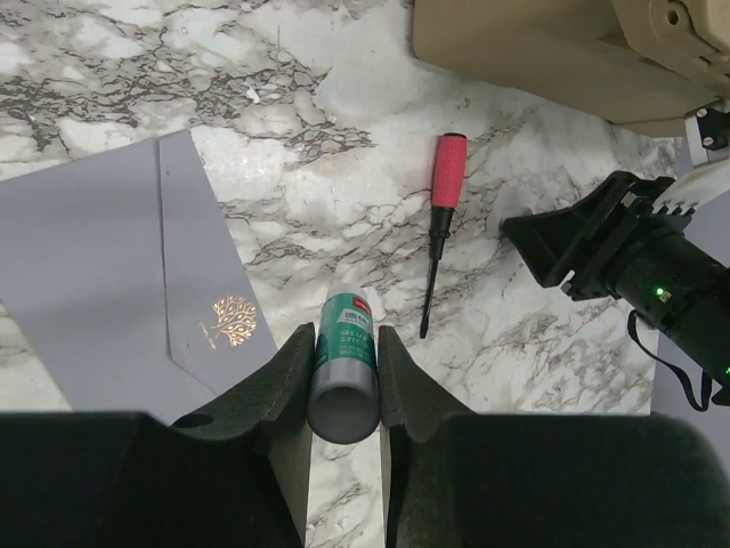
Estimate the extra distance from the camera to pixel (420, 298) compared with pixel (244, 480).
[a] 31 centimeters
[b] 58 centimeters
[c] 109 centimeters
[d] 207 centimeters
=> a
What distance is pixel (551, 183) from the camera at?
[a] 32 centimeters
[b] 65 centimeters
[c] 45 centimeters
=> c
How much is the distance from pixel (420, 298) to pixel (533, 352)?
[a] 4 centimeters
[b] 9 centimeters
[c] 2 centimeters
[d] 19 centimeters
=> d
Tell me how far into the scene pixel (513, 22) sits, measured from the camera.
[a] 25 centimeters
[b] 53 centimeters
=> a
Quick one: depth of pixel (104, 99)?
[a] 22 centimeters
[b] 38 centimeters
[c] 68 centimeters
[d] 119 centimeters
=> a
